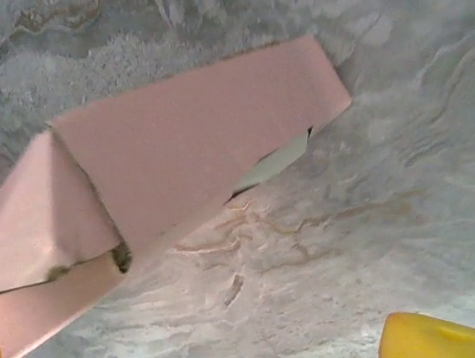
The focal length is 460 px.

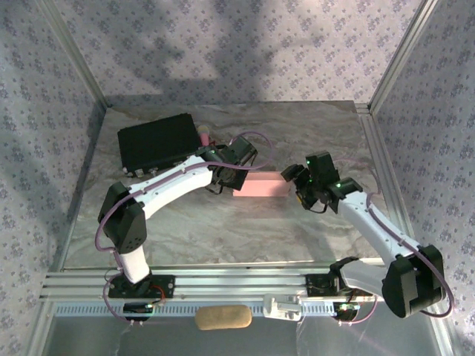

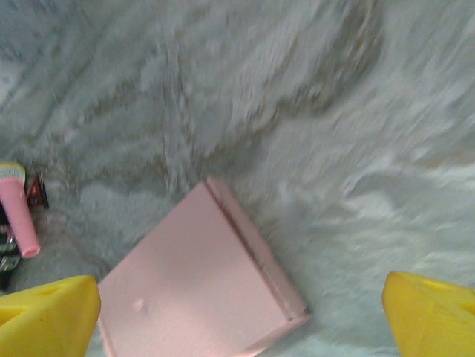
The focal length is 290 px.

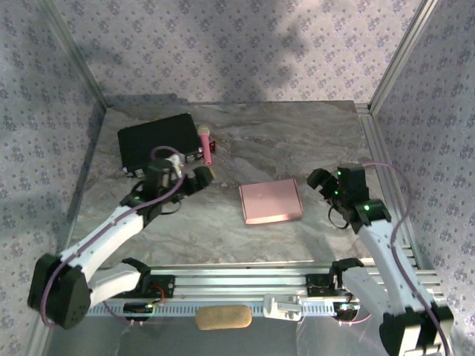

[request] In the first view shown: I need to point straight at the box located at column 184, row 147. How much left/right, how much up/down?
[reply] left by 0.0 inches, up by 1.2 inches
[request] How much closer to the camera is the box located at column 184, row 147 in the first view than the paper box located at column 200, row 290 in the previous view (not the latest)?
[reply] 5.4 inches
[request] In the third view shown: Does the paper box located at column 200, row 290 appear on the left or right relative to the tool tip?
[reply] left
